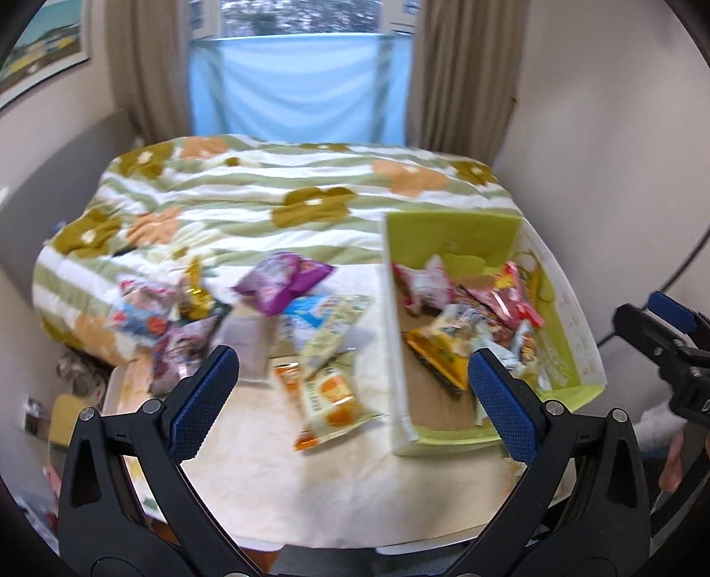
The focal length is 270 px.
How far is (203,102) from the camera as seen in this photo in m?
1.240

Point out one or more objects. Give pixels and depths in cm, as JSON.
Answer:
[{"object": "purple bag", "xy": [284, 284], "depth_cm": 36.5}, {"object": "green cardboard box", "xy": [448, 235], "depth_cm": 41.1}, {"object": "green flowered cover", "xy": [275, 195], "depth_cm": 93.4}, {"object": "blue-white bag", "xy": [329, 313], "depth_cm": 33.0}, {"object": "orange-white bag", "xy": [329, 400], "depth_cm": 28.3}]

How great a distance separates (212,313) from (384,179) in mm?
828

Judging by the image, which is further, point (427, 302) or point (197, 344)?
point (427, 302)

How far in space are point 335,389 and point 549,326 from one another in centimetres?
30.3

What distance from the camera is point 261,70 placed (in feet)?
3.790

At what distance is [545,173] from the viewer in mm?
957

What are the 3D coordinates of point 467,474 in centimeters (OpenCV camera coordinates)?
(14.4, 25.7, 25.4)

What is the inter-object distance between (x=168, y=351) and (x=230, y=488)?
19.4cm

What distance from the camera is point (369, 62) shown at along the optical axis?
45.78 inches

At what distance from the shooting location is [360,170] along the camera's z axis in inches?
40.61

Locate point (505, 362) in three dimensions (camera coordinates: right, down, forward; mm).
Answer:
(176, 105, 271)

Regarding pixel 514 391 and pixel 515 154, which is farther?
pixel 515 154

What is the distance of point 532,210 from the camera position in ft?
3.555

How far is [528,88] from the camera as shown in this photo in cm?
93.3

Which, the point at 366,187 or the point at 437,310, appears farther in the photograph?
the point at 366,187

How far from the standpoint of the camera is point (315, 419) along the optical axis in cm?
26.8

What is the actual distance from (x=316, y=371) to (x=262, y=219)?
680mm
